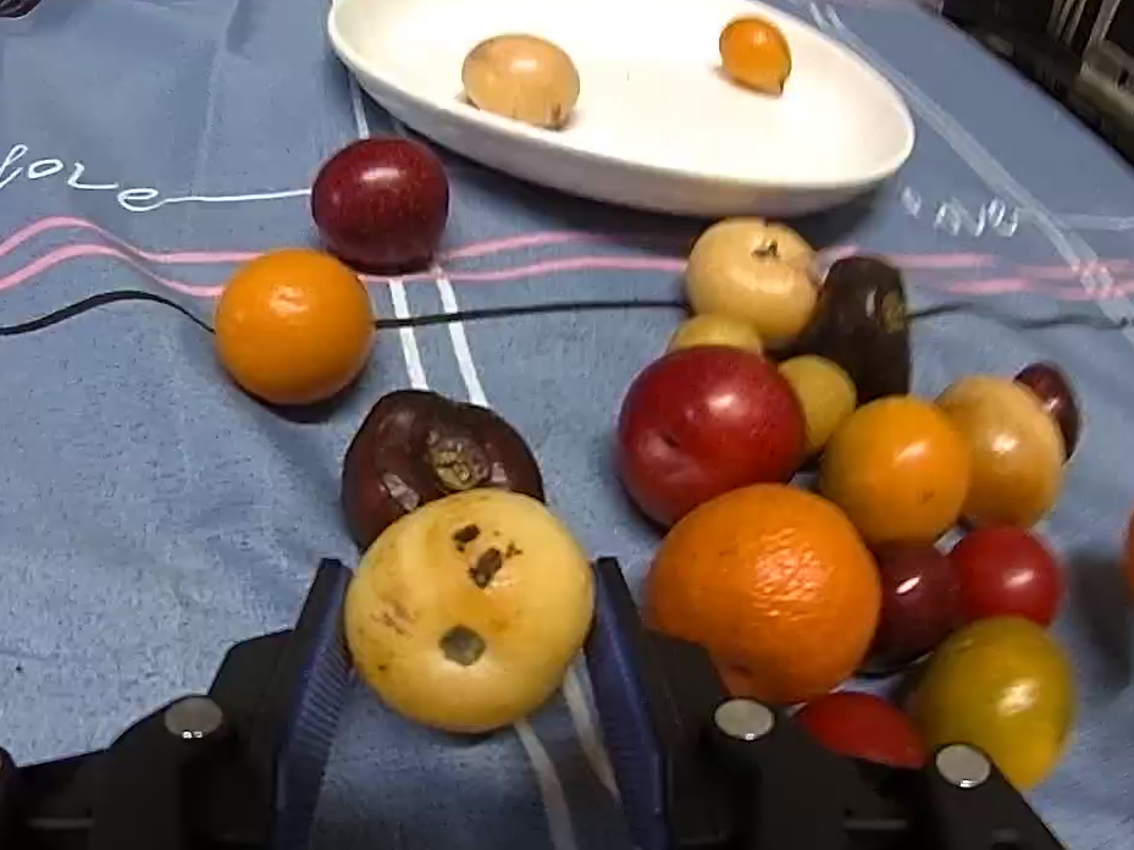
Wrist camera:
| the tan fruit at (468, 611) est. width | 38 millimetres. |
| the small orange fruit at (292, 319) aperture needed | 37 millimetres. |
